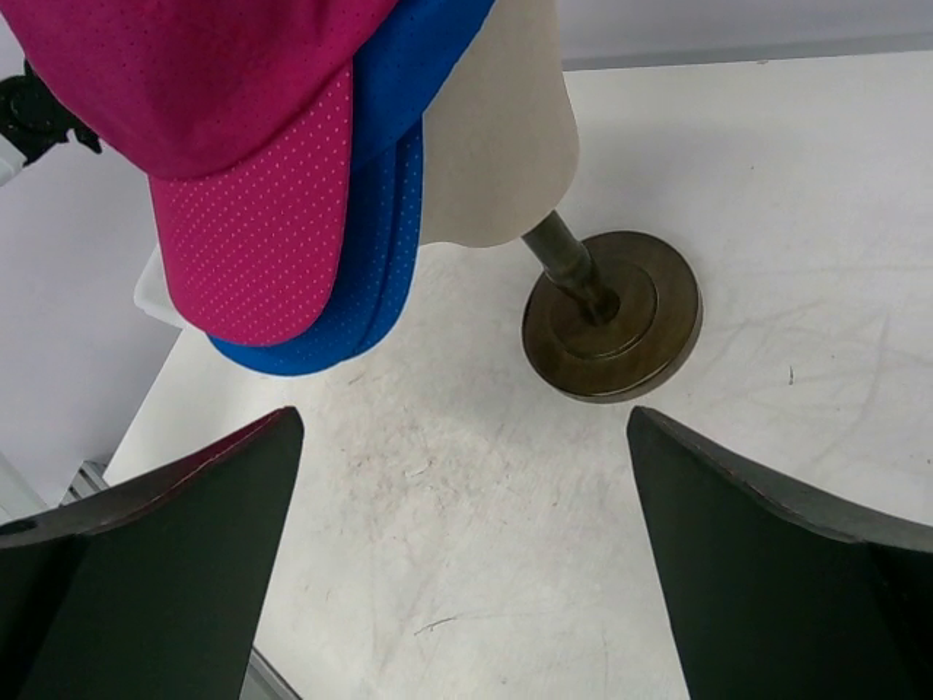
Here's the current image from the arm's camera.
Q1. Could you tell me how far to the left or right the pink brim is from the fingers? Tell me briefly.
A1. About 7.9 centimetres left, I think.

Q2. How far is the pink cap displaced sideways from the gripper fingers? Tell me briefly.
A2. It comes to 7.3 centimetres left.

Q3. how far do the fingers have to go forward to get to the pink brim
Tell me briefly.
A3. Around 8.7 centimetres to go.

